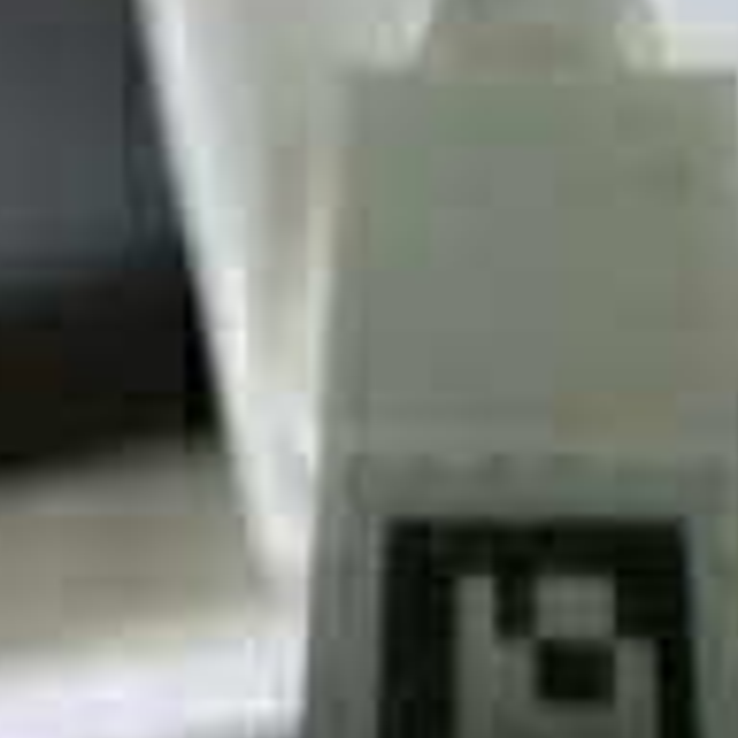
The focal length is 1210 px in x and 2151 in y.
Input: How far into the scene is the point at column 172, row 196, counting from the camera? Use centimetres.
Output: Its depth is about 23.3cm.
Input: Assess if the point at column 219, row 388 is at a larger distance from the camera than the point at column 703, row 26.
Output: yes
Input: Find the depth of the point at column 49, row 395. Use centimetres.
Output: 25.4cm, roughly.
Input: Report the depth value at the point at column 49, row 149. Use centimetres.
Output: Roughly 22.9cm from the viewpoint.
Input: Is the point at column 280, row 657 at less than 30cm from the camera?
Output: yes
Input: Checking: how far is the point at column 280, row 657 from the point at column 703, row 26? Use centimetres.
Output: Around 10.5cm.
